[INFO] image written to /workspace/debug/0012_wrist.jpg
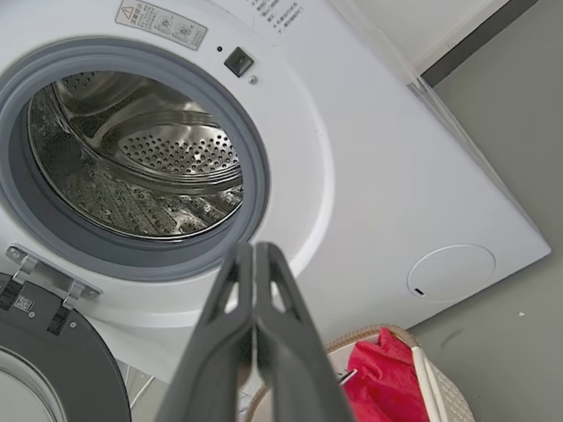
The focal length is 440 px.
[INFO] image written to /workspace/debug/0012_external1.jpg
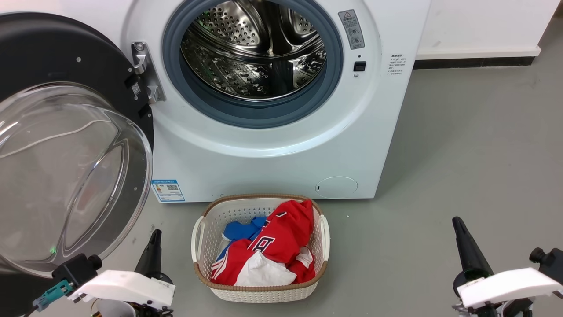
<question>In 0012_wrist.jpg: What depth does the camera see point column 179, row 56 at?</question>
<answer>roughly 436mm</answer>
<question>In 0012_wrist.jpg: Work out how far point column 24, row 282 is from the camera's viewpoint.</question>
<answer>roughly 571mm</answer>
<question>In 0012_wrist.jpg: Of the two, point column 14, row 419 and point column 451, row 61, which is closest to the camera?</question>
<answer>point column 14, row 419</answer>
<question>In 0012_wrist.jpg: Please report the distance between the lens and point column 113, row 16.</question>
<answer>roughly 407mm</answer>
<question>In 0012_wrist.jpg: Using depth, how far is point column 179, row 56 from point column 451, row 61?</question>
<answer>roughly 778mm</answer>
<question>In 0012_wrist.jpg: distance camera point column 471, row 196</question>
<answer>roughly 524mm</answer>
